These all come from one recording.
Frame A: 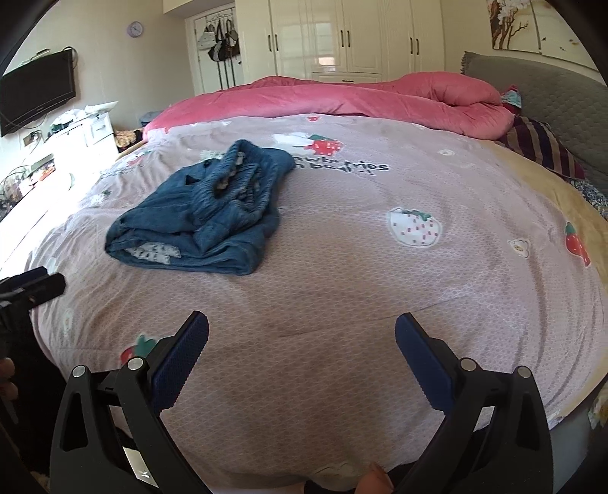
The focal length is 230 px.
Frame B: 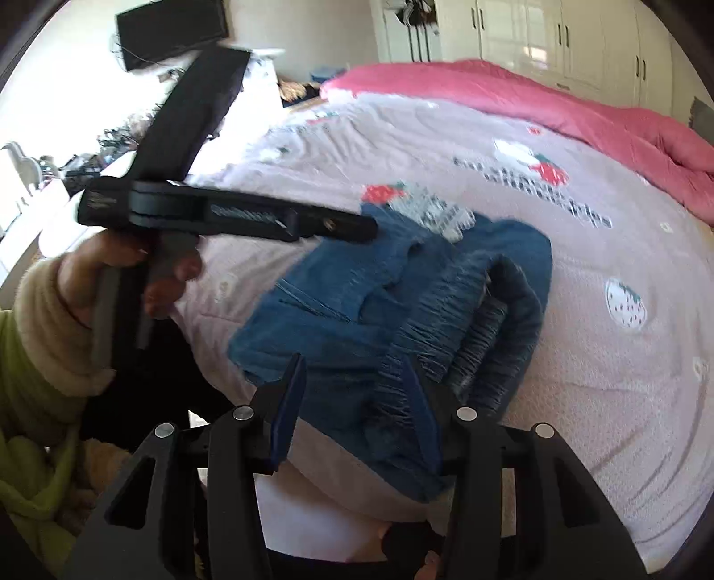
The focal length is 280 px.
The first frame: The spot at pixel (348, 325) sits 13.9 centimetres from the camera.
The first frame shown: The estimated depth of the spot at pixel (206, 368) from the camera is 12.8 centimetres.
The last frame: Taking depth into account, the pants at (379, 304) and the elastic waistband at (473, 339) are 6.8 centimetres apart.
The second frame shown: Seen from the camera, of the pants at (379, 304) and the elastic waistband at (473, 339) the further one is the pants.
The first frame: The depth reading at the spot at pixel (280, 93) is 64.3 centimetres.
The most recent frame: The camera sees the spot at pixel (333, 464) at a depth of 14.6 centimetres.
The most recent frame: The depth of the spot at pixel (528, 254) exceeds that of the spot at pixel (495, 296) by 3.6 centimetres.
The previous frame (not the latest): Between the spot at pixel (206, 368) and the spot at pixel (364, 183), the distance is 26.8 centimetres.
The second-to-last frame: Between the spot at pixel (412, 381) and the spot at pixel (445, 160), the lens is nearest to the spot at pixel (412, 381).
